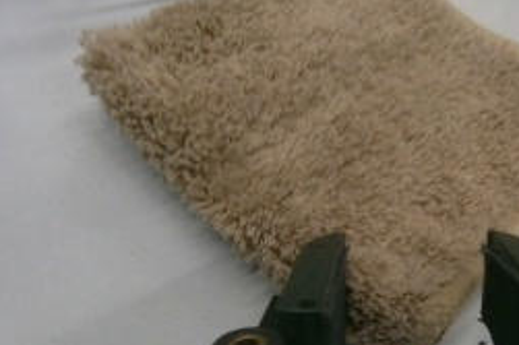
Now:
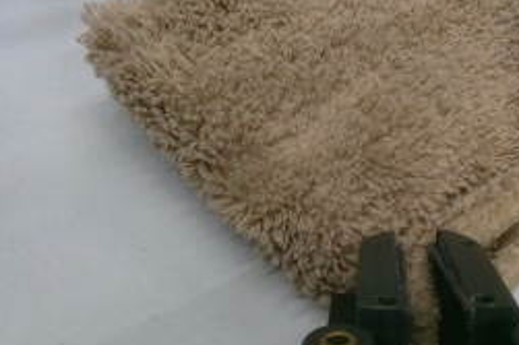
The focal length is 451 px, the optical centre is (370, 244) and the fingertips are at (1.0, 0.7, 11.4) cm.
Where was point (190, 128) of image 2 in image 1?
[176, 138]
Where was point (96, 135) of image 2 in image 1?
[87, 145]
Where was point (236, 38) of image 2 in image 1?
[221, 59]
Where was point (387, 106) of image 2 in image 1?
[360, 128]
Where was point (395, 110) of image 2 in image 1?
[367, 134]
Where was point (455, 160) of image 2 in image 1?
[421, 173]
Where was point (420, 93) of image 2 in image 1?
[389, 118]
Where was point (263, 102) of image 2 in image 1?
[244, 114]
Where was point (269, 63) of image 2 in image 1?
[251, 80]
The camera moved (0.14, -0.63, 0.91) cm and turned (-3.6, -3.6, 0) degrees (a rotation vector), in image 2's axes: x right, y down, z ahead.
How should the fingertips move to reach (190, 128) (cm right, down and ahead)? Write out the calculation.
In image 1: (176, 138)
Lens distortion: small
Without the rotation = (176, 138) rotated by (3.6, 3.6, 0) degrees = (206, 111)
Shift in y = 111 - 128 = -17 px
Pixels from centre = 111 - 244 = -133 px
Depth = (focal length * move down - pixels from centre * move ahead) / shift = (451 * (-0.63) - (-133) * 0.91) / (-17) = (-284.13 - (-121.03)) / (-17) = -163.1 / (-17) = 9.6 cm
Right of the camera = (x - centre x) * depth / focal length = (190 - 370) * 9.6 / 451 = -3.8 cm
Down from the camera = (y - centre y) * depth / focal length = (128 - 244) * 9.6 / 451 = -2.5 cm
From the fingertips = (right, down, depth) - fingertips = (-3.8, -2.5, 9.6) - (1.0, 0.7, 11.4) = (-4.8, -3.2, -1.8) cm
Between the fingers? no
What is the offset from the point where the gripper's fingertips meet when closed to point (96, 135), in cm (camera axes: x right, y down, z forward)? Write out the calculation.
In image 1: (87, 145)
Lens distortion: small
Without the rotation = (87, 145) rotated by (3.6, 3.6, 0) degrees = (121, 119)
Shift in x = 121 - 96 = 25 px
Pixels from centre = 121 - 370 = -249 px
Depth = (focal length * move right - pixels from centre * move ahead) / shift = (451 * 0.14 - (-249) * 0.91) / 25 = (63.14 - (-226.59)) / 25 = 289.73 / 25 = 11.6 cm
Right of the camera = (x - centre x) * depth / focal length = (96 - 370) * 11.6 / 451 = -7.0 cm
Down from the camera = (y - centre y) * depth / focal length = (135 - 244) * 11.6 / 451 = -2.8 cm
From the fingertips = (right, down, depth) - fingertips = (-7.0, -2.8, 11.6) - (1.0, 0.7, 11.4) = (-8.0, -3.5, 0.2) cm
Between the fingers? no
